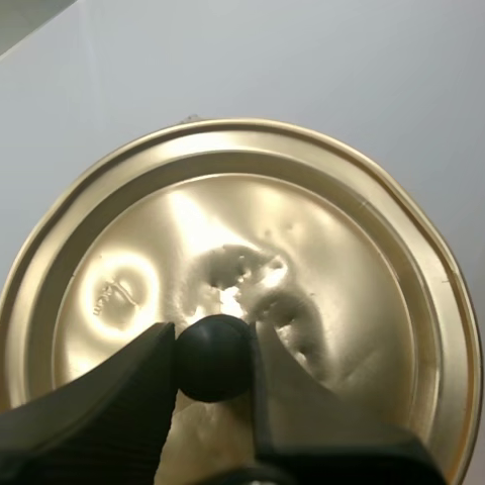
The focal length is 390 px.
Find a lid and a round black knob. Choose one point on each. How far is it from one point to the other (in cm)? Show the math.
Lid: at (251, 219), depth ~ 14.6 cm
Round black knob: at (212, 349), depth ~ 11.8 cm
Offset in the image plane ~ 4.2 cm
Depth offset = 14.6 - 11.8 = 2.8 cm
Straight-line distance = sqrt(offset in the image plane**2 + depth offset**2) = sqrt(4.2**2 + 2.8**2) = 5.0 cm
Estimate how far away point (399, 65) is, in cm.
42.3
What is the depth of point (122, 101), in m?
0.395
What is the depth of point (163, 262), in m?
0.146
